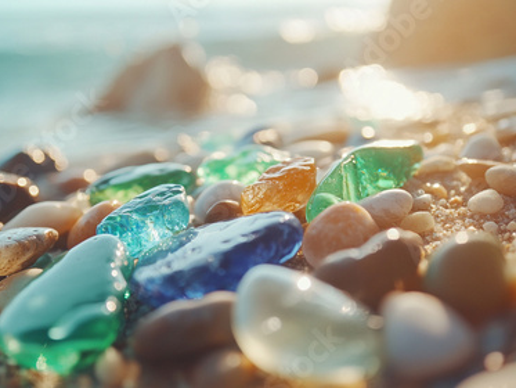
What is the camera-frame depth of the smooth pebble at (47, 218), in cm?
23.3
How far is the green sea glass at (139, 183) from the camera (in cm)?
25.0
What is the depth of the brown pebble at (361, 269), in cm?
17.3
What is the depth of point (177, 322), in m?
0.165
